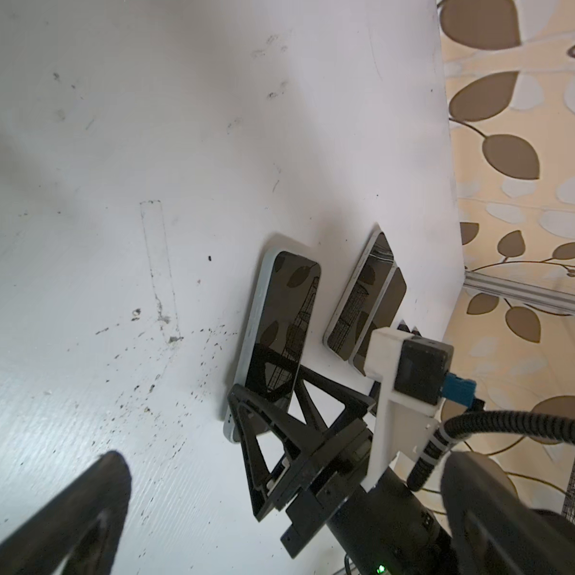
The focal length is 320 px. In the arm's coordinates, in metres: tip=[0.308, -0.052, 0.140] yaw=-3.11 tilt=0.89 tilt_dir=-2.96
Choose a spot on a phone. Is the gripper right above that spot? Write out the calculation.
Phone: at (289, 274)
Where the gripper would land: (94, 334)
Error right in the image: about 0.143 m
Error up in the image: about 0.000 m
Image right, in the arm's axes = (cos(yaw), sin(yaw)) = (cos(-3.11), sin(-3.11)) = (-1.000, -0.032)
Image up, in the arm's axes = (-sin(yaw), cos(yaw)) = (0.032, -1.000)
Move = error right * image right + error up * image up = 0.143 * (-1.000, -0.032) + 0.000 * (0.032, -1.000) = (-0.143, -0.005) m
Target = tip + move = (0.308, -0.052) + (-0.143, -0.005) = (0.165, -0.057) m
Distance to move = sqrt((-0.143)^2 + (-0.005)^2) = 0.143 m
Lined up (within 0.02 m)? 0.143 >= 0.02, so no
